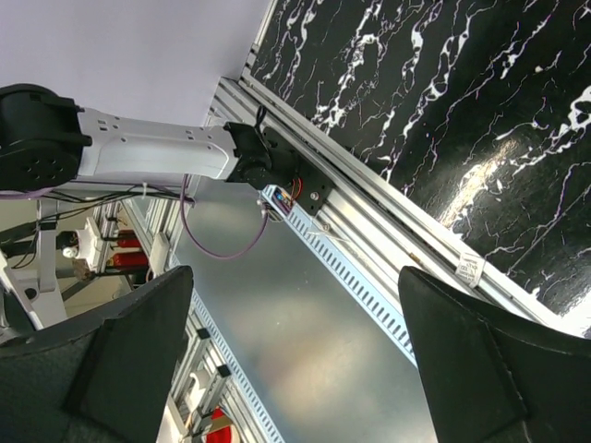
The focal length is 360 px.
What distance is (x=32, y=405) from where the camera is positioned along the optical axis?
2.40 inches

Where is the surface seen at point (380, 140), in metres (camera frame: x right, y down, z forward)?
(0.117, -0.121, 0.517)

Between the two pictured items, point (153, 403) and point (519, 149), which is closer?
point (153, 403)

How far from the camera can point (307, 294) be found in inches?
24.58

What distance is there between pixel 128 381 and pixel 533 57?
46.8cm

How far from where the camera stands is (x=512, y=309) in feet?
1.328

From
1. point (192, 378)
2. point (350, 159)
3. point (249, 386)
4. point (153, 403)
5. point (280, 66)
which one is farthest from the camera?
point (192, 378)

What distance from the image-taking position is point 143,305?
10.3cm

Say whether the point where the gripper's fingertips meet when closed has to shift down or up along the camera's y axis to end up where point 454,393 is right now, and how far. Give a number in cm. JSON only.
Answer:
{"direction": "down", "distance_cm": 2.6}

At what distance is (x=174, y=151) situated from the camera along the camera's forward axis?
1.499 ft

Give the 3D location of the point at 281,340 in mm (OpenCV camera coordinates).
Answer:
(-34, 214, 673)

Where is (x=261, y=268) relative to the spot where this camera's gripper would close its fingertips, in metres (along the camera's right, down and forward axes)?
(-0.072, 0.064, 0.561)

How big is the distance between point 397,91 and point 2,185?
18.69 inches

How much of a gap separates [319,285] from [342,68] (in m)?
0.349

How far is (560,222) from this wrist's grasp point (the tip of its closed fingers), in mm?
350

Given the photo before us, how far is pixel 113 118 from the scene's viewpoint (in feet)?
1.379

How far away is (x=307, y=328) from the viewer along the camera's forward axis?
625 millimetres

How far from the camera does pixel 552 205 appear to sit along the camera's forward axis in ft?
1.225

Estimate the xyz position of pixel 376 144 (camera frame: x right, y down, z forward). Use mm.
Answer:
(111, -117, 522)

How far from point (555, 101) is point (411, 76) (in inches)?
6.91

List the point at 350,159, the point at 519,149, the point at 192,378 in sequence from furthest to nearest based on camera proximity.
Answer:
the point at 192,378, the point at 350,159, the point at 519,149

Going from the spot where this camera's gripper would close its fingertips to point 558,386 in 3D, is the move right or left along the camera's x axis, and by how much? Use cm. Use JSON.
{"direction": "right", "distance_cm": 4.3}

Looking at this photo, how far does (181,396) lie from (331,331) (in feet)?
1.946

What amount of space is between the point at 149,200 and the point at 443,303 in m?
1.108

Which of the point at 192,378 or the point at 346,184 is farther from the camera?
the point at 192,378

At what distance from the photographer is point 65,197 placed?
0.724 meters

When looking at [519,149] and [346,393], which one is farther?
[346,393]
